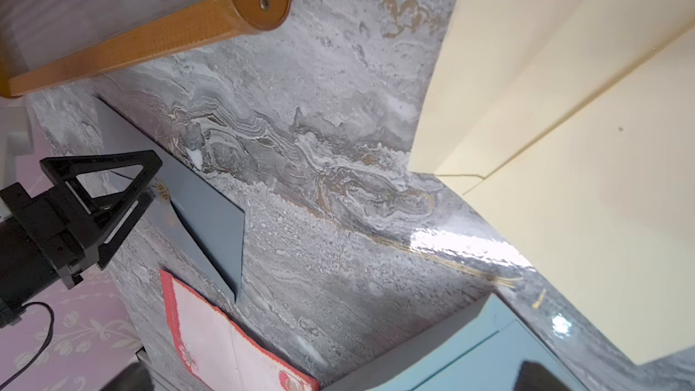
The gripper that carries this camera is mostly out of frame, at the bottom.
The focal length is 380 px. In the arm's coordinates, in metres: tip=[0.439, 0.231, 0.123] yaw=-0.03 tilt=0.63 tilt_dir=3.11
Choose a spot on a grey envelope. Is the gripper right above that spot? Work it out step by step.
Grey envelope: at (201, 225)
Where the gripper would land: (472, 199)
Offset right in the picture ≈ -0.234 m
Offset up in the picture ≈ -0.110 m
Picture right, in the arm's axes = (cos(yaw), sin(yaw)) = (cos(-0.03), sin(-0.03)) = (1.000, -0.030)
Picture up, in the arm's axes = (-sin(yaw), cos(yaw)) = (0.030, 1.000)
Move = offset right × picture right + offset up × picture up = -0.234 × (1.000, -0.030) + (-0.110) × (0.030, 1.000) = (-0.237, -0.103) m
Goal = tip + move = (0.439, 0.231) + (-0.237, -0.103) = (0.202, 0.128) m
Length of the move = √((-0.237)² + (-0.103)²) = 0.258 m
Lined up (within 0.02 m)? 0.258 ≥ 0.02, so no
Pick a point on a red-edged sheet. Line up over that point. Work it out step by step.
Red-edged sheet: at (257, 383)
Where the gripper would land: (472, 199)
Offset right in the picture ≈ -0.186 m
Offset up in the picture ≈ -0.285 m
Picture right, in the arm's axes = (cos(yaw), sin(yaw)) = (cos(-0.03), sin(-0.03)) = (1.000, -0.030)
Picture up, in the arm's axes = (-sin(yaw), cos(yaw)) = (0.030, 1.000)
Move = offset right × picture right + offset up × picture up = -0.186 × (1.000, -0.030) + (-0.285) × (0.030, 1.000) = (-0.195, -0.279) m
Goal = tip + move = (0.439, 0.231) + (-0.195, -0.279) = (0.244, -0.048) m
Length of the move = √((-0.195)² + (-0.279)²) = 0.340 m
Already lined up (within 0.02 m)? 0.340 ≥ 0.02, so no
